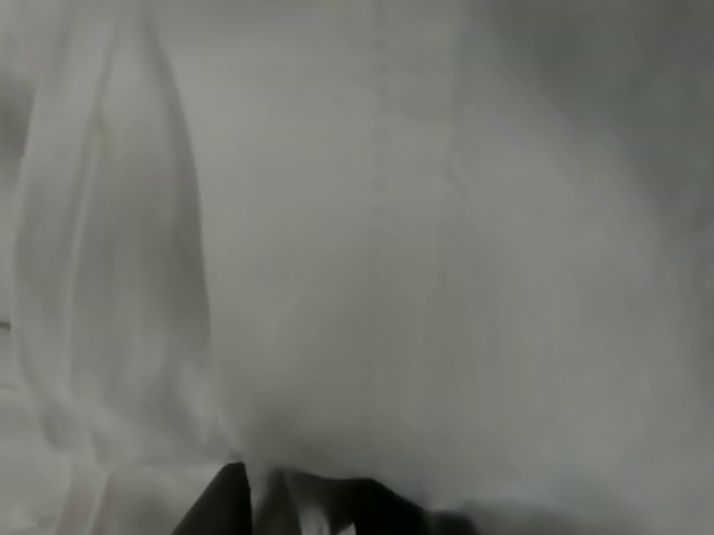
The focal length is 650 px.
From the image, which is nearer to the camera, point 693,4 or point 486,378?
point 693,4

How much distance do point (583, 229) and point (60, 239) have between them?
7.3 centimetres

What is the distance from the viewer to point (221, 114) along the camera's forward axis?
0.269 ft

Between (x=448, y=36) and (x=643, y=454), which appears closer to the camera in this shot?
(x=448, y=36)

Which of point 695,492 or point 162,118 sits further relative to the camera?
point 695,492

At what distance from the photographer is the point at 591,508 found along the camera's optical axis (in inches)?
4.21

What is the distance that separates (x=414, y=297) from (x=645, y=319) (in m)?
0.031

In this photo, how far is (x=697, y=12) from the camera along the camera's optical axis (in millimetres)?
72

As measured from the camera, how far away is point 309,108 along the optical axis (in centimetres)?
8.0

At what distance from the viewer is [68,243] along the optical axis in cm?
9.2

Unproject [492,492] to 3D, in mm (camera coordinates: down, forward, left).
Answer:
(36, 106, -22)

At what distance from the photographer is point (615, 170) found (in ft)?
0.266

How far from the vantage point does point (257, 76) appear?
7.9cm

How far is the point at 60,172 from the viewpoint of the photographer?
0.087 metres

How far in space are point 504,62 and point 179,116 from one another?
41 mm

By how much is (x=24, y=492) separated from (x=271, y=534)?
0.048m

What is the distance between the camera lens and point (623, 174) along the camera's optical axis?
0.267 ft

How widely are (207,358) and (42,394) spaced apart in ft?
0.101

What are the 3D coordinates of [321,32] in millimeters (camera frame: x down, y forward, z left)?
(-28, 76, 4)

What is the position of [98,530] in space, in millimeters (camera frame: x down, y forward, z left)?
(48, 116, 48)

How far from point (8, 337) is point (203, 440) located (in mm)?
36
